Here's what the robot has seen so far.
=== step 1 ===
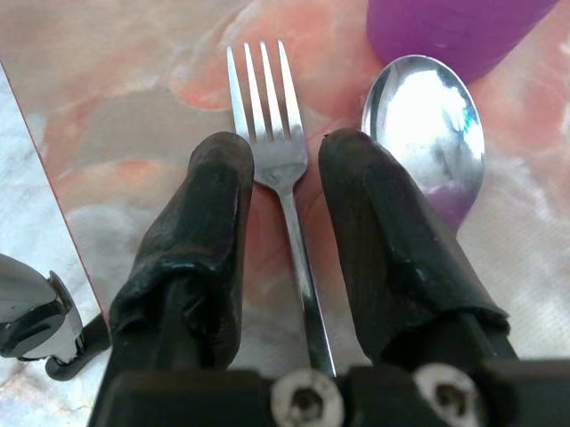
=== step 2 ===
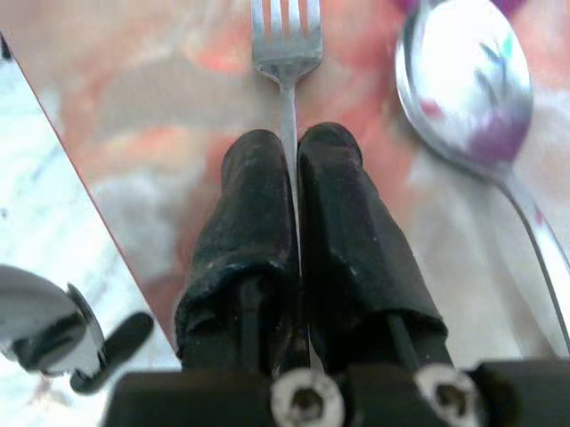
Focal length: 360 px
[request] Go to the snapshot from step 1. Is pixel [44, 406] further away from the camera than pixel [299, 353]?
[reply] Yep
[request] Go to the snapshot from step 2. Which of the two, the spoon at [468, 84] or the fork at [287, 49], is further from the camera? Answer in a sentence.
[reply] From the camera's viewpoint, the farther of the spoon at [468, 84] and the fork at [287, 49] is the fork.
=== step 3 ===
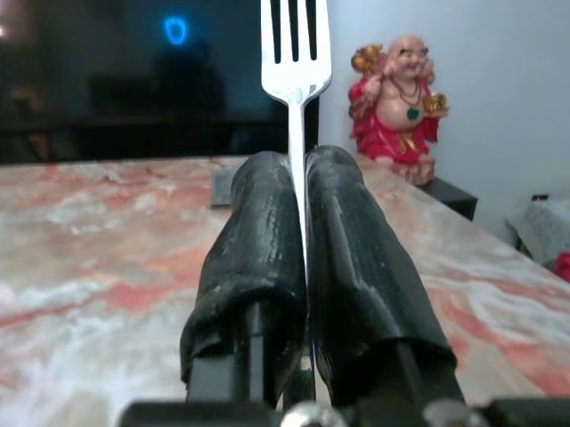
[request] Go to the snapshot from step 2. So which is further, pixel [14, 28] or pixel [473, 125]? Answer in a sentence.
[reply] Looking at pixel [14, 28] and pixel [473, 125], the one further back is pixel [14, 28].
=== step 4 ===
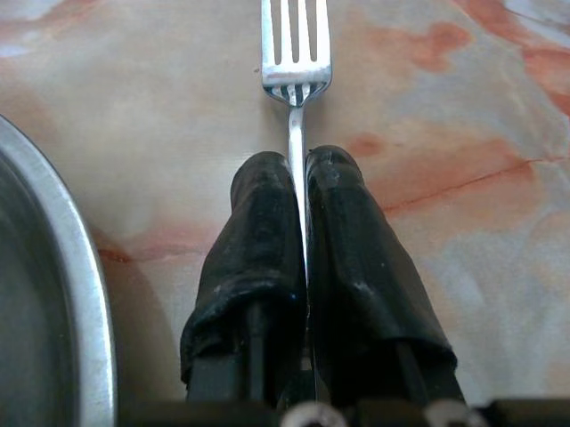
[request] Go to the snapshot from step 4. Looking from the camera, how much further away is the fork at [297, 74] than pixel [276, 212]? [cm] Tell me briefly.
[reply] Depth-wise, the fork at [297, 74] exceeds pixel [276, 212] by 4.2cm.
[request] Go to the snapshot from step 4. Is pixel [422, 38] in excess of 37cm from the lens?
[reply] Nope
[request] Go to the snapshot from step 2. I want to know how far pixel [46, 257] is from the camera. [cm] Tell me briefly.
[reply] Along the camera's viewing axis, pixel [46, 257] is 81.1cm out.
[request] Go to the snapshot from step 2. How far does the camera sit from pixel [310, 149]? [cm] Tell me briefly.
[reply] The distance between the lens and pixel [310, 149] is 10.4cm.
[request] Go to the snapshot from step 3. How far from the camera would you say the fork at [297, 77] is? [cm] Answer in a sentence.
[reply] The image puts the fork at [297, 77] at a depth of 11.3cm.
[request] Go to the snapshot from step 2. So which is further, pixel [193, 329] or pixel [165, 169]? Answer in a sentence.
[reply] Ranking pixel [193, 329] and pixel [165, 169] by depth, the farther comes out as pixel [165, 169].
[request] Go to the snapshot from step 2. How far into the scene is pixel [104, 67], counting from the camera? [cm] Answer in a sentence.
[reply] The distance between the camera and pixel [104, 67] comes out to 14.3cm.
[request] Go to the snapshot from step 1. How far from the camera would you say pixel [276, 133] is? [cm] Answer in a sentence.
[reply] The distance between the camera and pixel [276, 133] comes out to 12.5cm.
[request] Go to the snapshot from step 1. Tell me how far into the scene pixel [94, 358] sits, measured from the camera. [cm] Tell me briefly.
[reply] The image puts pixel [94, 358] at a depth of 69.7cm.
